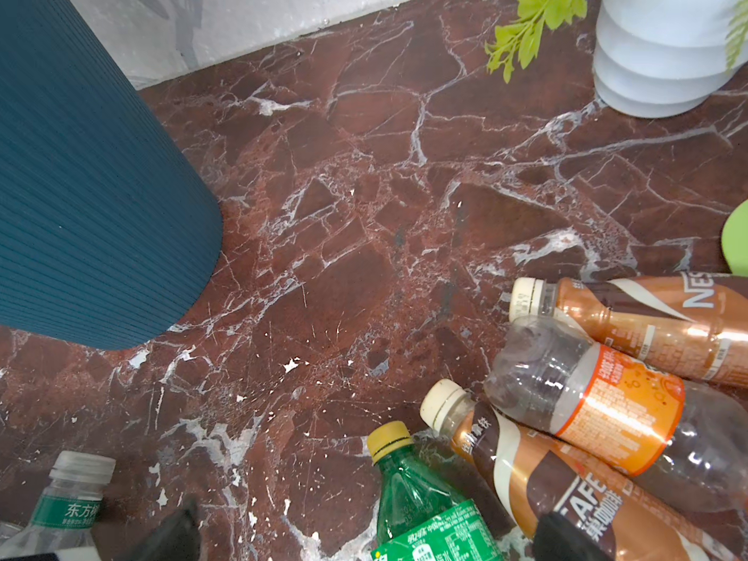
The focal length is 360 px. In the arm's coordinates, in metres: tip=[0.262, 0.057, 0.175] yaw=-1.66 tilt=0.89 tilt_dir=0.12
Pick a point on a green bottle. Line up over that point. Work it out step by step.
Green bottle: at (443, 552)
Spot straight below the gripper: (419, 502)
Error right in the image ≈ 0.013 m
Error up in the image ≈ -0.023 m
Image right, in the arm's axes = (cos(yaw), sin(yaw)) = (cos(-1.66), sin(-1.66)) = (-0.089, -0.996)
Image up, in the arm's axes = (-sin(yaw), cos(yaw)) = (0.996, -0.089)
Move = error right · image right + error up · image up = 0.013 · (-0.089, -0.996) + (-0.023) · (0.996, -0.089) = (-0.024, -0.011) m
Target = tip + move = (0.262, 0.057) + (-0.024, -0.011) = (0.238, 0.046) m
Length of the move = √((-0.024)² + (-0.011)²) = 0.026 m
Lined up already (within 0.02 m)? 0.026 ≥ 0.02, so no
